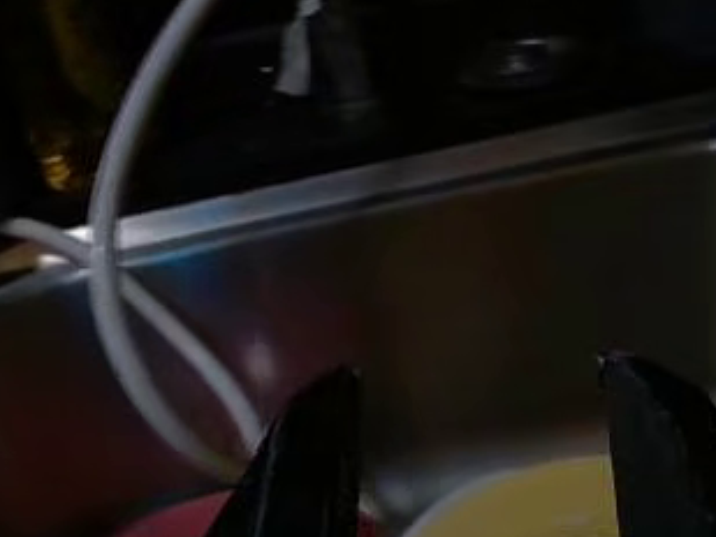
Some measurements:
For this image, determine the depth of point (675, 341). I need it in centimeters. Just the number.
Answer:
51
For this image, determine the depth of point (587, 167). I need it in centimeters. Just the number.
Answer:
49
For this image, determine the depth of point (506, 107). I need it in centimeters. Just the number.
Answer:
52
